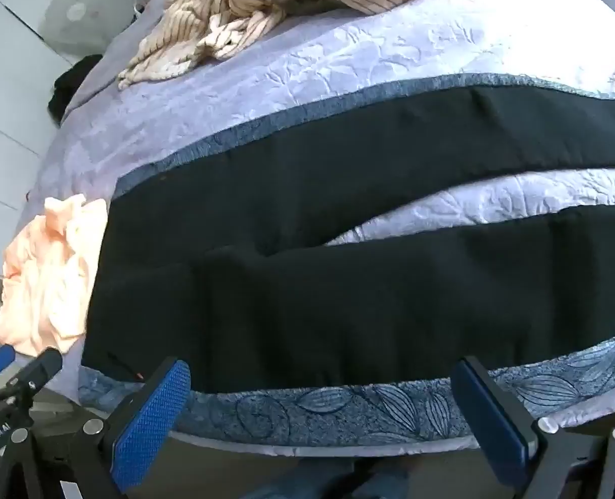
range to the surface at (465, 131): 25.6 cm.
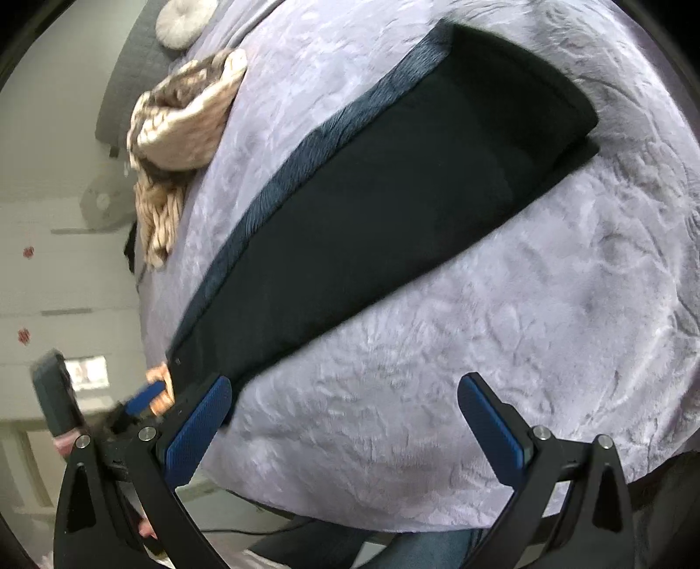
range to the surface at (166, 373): 66.0 cm.
